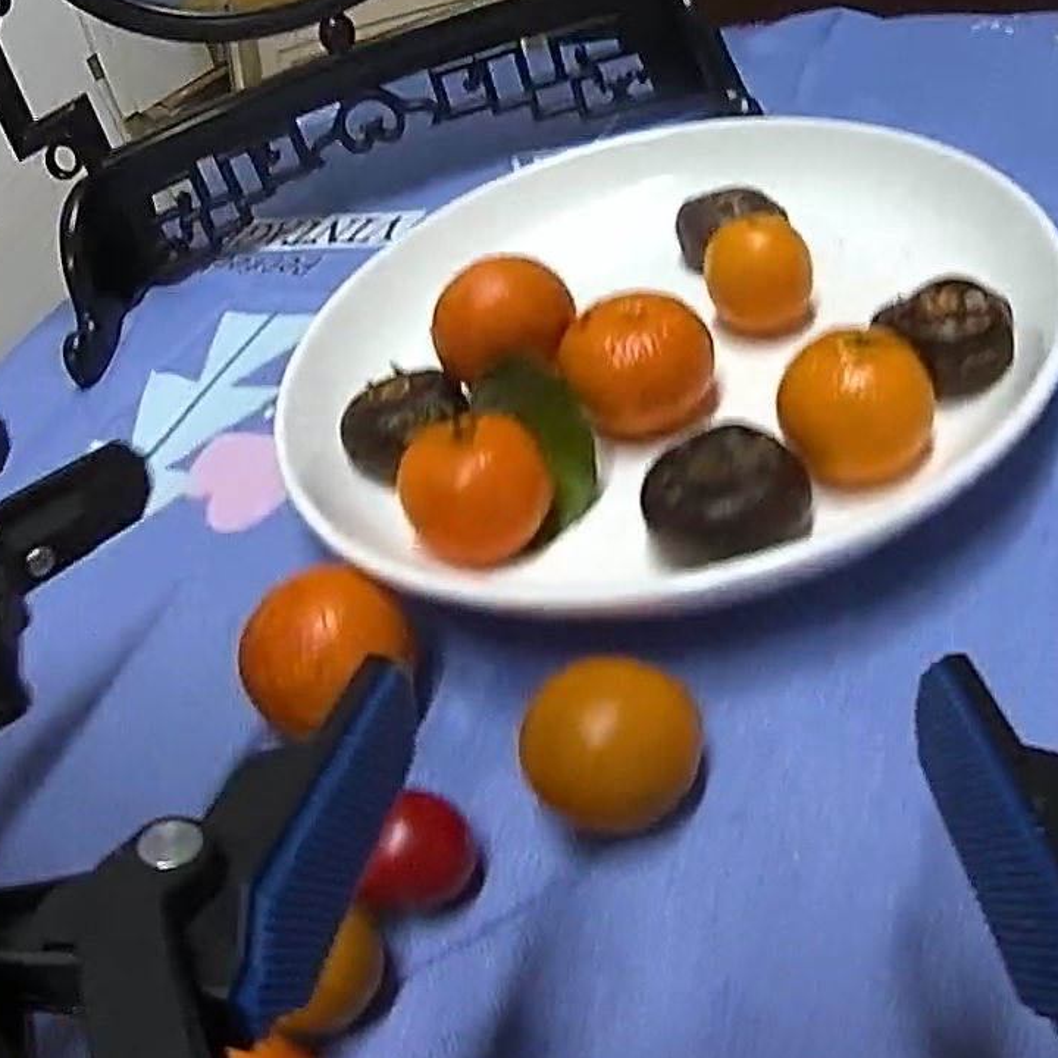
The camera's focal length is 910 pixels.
Seen from the camera, which direction should I sweep my arm to get from the red tomato at (x=420, y=869) over to the orange fruit at (x=853, y=397): left or right?
(a) right (b) left
=> (a) right
Which border of the image, right or left, is nearer to the orange fruit at (x=853, y=397)?
(a) left (b) right
=> (b) right
If the red tomato at (x=420, y=869) were picked up and set down right beside the dark brown chestnut-like fruit at (x=958, y=324), would it have moved mostly toward the camera or away from the camera?
(a) toward the camera (b) away from the camera
=> (b) away from the camera
A scanner reads this picture one horizontal line at a time, beginning with the top line. Which of the orange fruit at (x=853, y=397) or the red tomato at (x=420, y=869) does it reach first?
(a) the red tomato (b) the orange fruit
=> (b) the orange fruit
If the dark brown chestnut-like fruit at (x=958, y=324) were moved slightly leftward in the frame, would it get farther from the red tomato at (x=420, y=869) in the image?
(a) yes (b) no
=> (b) no
To centre the dark brown chestnut-like fruit at (x=958, y=324), which direction would be productive to pan, right or left?
(a) left (b) right
=> (b) right
